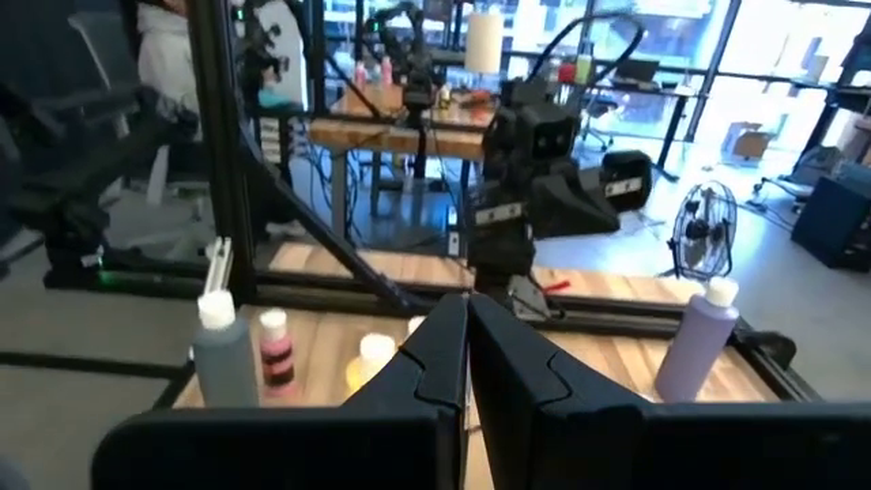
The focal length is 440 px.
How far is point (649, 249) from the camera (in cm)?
273.2
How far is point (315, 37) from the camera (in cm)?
156.0
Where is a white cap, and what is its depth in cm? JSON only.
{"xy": [215, 305], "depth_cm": 37.7}
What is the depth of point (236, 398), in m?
0.400
